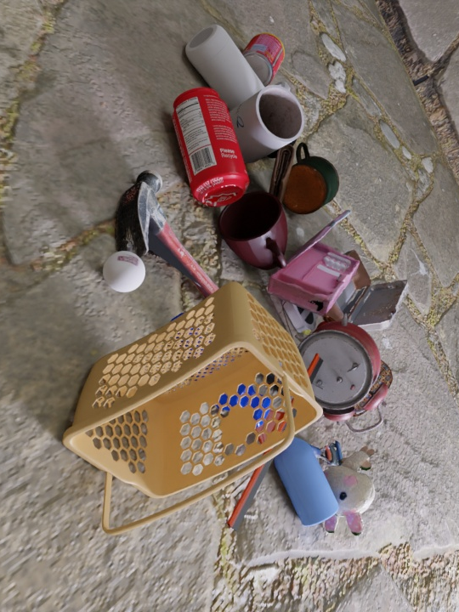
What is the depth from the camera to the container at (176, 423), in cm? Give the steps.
Edge pixels: (78, 456), (287, 331)
Real span parallel to the image plane ≈ 20.1 cm
Apparent span = √((287 - 78)² + (456 - 331)²) = 244 px
Focal length ≈ 780 px
Distance = focal length · real span / apparent span = 780 · 20.1 / 244 = 64.3 cm
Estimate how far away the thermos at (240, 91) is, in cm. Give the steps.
Edge pixels: (213, 24), (282, 147)
Real span parallel to the image plane ≈ 22.1 cm
Apparent span = √((282 - 213)² + (147 - 24)²) = 141 px
Distance = focal length · real span / apparent span = 780 · 22.1 / 141 = 122.3 cm
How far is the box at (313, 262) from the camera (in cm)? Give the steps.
Edge pixels: (267, 290), (350, 212)
Real span parallel to the image plane ≈ 16.6 cm
Apparent span = √((350 - 267)² + (290 - 212)²) = 114 px
Distance = focal length · real span / apparent span = 780 · 16.6 / 114 = 113.6 cm
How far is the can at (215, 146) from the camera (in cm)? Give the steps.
Edge pixels: (194, 88), (225, 205)
Real span parallel to the image plane ≈ 15.7 cm
Apparent span = √((225 - 194)² + (205 - 88)²) = 121 px
Distance = focal length · real span / apparent span = 780 · 15.7 / 121 = 101.2 cm
